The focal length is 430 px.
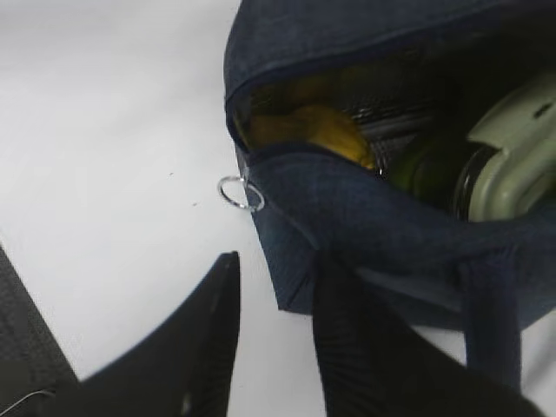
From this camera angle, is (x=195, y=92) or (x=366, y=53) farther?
(x=195, y=92)

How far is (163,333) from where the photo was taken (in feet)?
0.258

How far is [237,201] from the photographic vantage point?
32.1cm

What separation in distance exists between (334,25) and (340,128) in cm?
13.5

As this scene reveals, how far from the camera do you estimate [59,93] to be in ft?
1.206

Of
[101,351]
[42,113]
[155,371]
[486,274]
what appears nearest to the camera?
[155,371]

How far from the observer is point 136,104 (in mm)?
363

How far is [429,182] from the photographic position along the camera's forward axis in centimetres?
25.8

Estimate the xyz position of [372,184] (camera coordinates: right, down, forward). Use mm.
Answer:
(31, -3, 143)

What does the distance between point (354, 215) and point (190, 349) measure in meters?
0.078

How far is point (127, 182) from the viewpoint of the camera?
327 millimetres

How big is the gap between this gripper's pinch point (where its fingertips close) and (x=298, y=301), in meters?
0.165

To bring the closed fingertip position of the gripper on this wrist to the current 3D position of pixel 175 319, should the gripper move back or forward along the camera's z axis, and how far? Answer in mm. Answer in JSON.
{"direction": "back", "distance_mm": 37}

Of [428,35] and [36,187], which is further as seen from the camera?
[36,187]

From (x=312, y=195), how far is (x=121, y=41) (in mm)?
333

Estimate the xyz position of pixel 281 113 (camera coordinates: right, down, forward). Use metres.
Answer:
(0.001, -0.052, 0.282)

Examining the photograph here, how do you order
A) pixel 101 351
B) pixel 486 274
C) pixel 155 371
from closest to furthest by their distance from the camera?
1. pixel 155 371
2. pixel 486 274
3. pixel 101 351

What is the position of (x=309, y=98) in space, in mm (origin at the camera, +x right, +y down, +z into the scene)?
(20, -64, 291)

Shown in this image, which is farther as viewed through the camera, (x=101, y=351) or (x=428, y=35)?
(x=101, y=351)

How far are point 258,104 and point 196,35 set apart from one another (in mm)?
182

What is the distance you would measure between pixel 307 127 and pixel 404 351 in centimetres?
21.4

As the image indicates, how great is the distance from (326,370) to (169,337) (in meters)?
0.044

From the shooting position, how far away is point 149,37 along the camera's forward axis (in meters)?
0.402

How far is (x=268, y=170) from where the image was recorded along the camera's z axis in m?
0.152

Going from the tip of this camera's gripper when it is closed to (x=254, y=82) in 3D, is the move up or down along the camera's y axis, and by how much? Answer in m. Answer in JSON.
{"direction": "up", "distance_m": 0.063}

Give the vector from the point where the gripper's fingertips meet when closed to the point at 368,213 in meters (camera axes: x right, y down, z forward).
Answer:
(0.030, -0.019, 0.016)

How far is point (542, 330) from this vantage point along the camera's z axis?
0.904 feet
